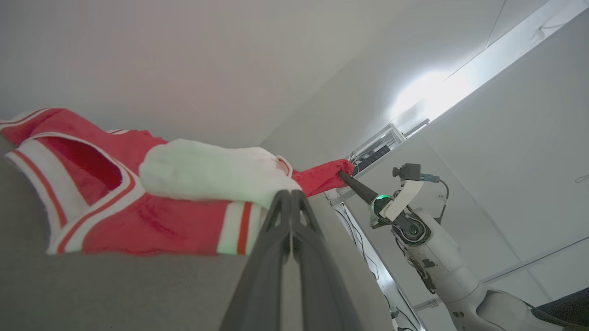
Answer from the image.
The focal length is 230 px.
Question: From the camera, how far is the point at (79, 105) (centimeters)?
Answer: 32.3cm.

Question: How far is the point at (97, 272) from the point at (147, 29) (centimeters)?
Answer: 29.0cm.

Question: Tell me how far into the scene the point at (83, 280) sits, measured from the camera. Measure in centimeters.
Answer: 16.1cm.

